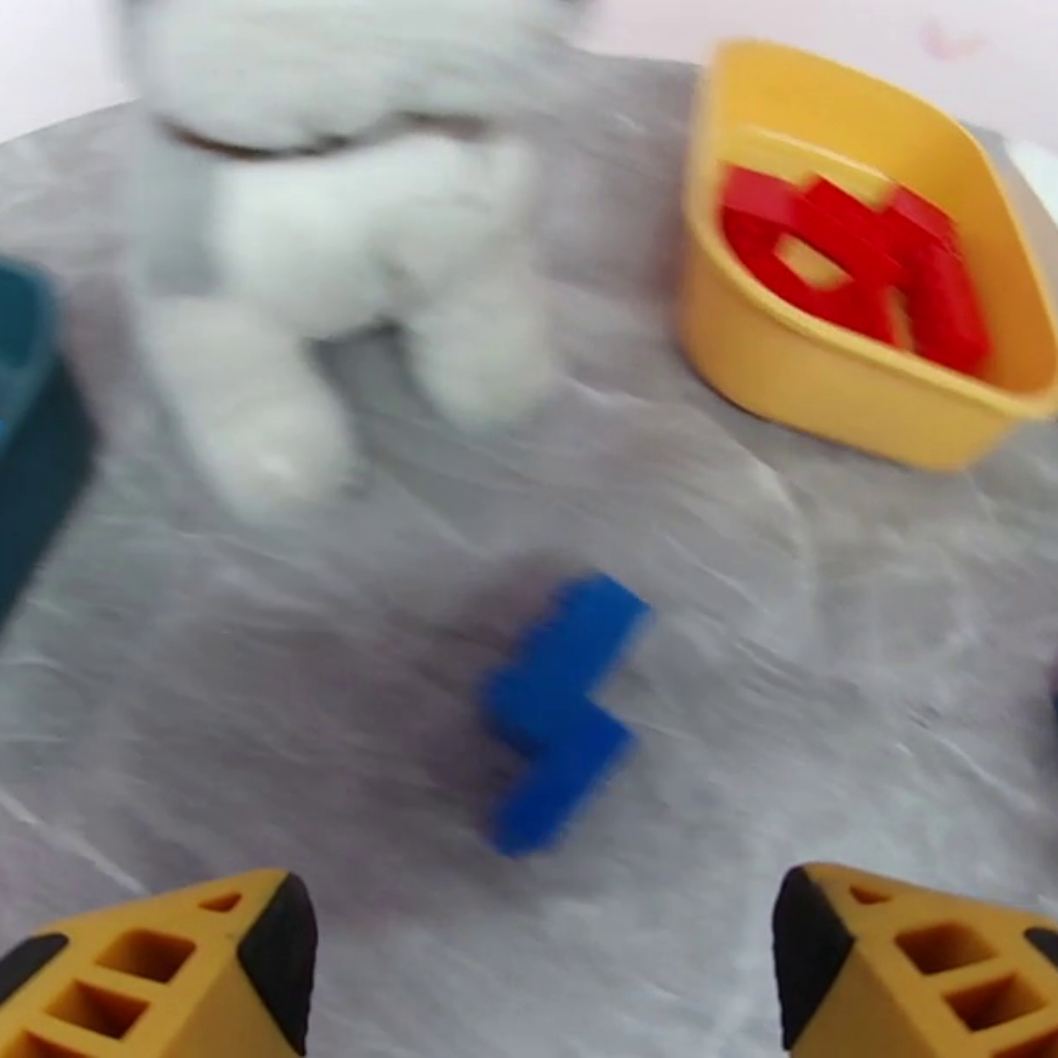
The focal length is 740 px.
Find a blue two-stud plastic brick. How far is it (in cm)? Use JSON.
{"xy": [536, 703], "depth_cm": 18.0}
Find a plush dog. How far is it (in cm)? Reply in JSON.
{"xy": [334, 178], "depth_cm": 14.9}
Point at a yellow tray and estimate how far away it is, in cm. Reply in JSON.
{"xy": [783, 112], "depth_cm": 34.2}
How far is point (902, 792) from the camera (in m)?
0.21
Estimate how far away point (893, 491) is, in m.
0.26
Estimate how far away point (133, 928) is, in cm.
6.6
